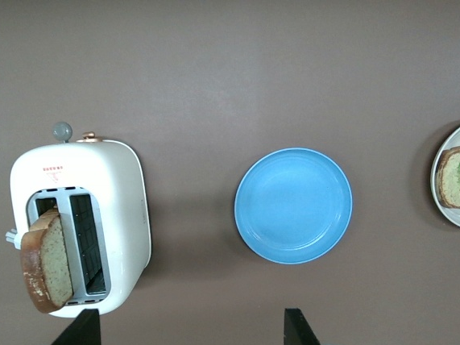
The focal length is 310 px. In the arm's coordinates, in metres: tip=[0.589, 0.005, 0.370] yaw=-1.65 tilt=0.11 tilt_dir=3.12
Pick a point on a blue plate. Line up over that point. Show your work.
Blue plate: pixel (293, 205)
Spot straight below the gripper: (205, 189)
Gap right in the picture ~ 0.152 m
Gap up in the picture ~ -0.030 m
Picture right, in the arm's axes = (cos(yaw), sin(yaw)) = (cos(-1.65), sin(-1.65)) = (-0.079, -0.997)
Picture up, in the arm's axes = (-sin(yaw), cos(yaw)) = (0.997, -0.079)
Move = gap right * picture right + gap up * picture up = 0.152 * (-0.079, -0.997) + (-0.030) * (0.997, -0.079) = (-0.042, -0.149) m
Goal = tip + move = (0.589, 0.005) + (-0.042, -0.149) = (0.547, -0.144) m
Length of the move = sqrt((-0.042)**2 + (-0.149)**2) = 0.155 m
Lined up already (within 0.02 m)? 0.155 >= 0.02, so no
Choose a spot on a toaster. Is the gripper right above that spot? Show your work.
Toaster: pixel (122, 201)
Spot straight below the gripper: (205, 189)
Gap right in the picture ~ -0.101 m
Gap up in the picture ~ 0.013 m, after correcting for the viewing angle (in raw pixels, the point is below the landing spot)
Picture right, in the arm's axes = (cos(yaw), sin(yaw)) = (cos(-1.65), sin(-1.65)) = (-0.079, -0.997)
Picture up, in the arm's axes = (-sin(yaw), cos(yaw)) = (0.997, -0.079)
Move = gap right * picture right + gap up * picture up = -0.101 * (-0.079, -0.997) + 0.013 * (0.997, -0.079) = (0.021, 0.100) m
Goal = tip + move = (0.589, 0.005) + (0.021, 0.100) = (0.610, 0.105) m
Length of the move = sqrt(0.021**2 + 0.100**2) = 0.102 m
Lined up (within 0.02 m)? 0.102 >= 0.02, so no
